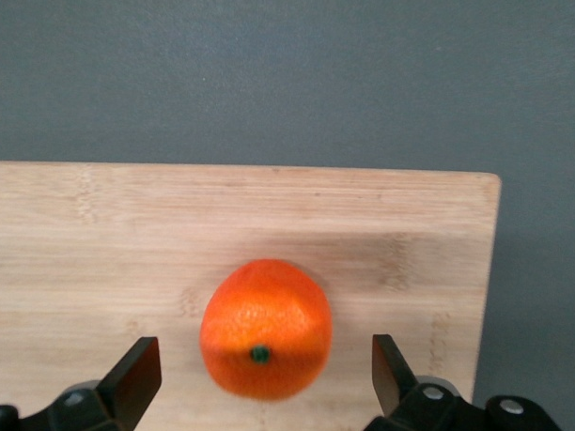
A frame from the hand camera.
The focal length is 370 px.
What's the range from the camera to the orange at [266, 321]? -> The camera is 6.7 in from the orange at [266, 321].
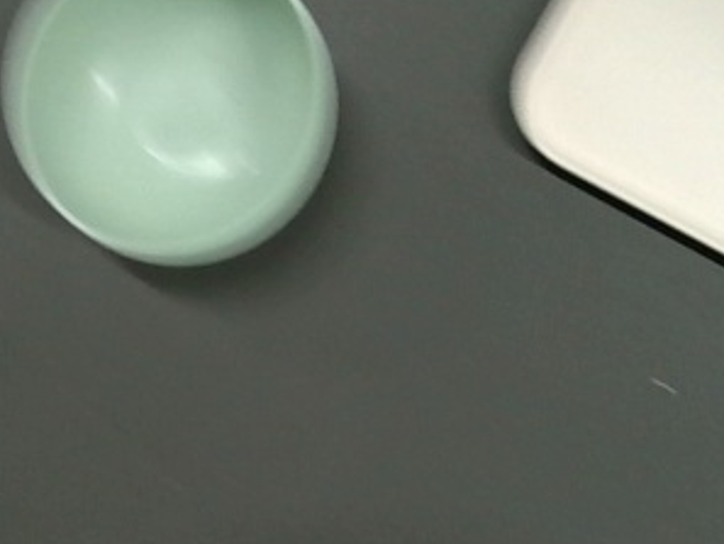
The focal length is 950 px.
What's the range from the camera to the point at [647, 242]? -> The camera is 18.1 in from the point at [647, 242].
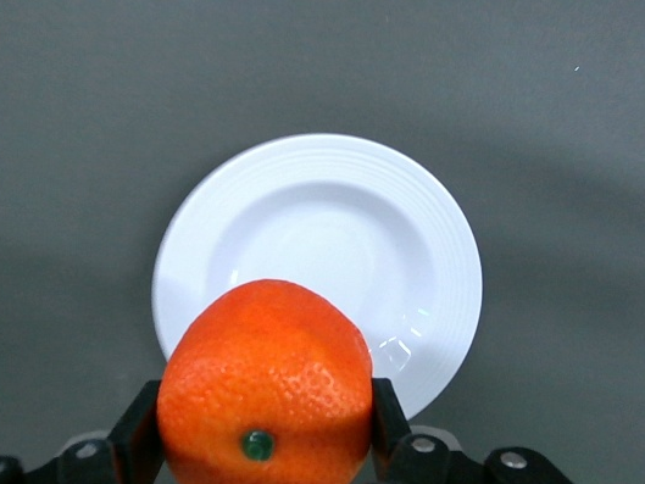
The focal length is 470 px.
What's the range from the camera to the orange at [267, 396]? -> The camera is 4.8 in from the orange at [267, 396].
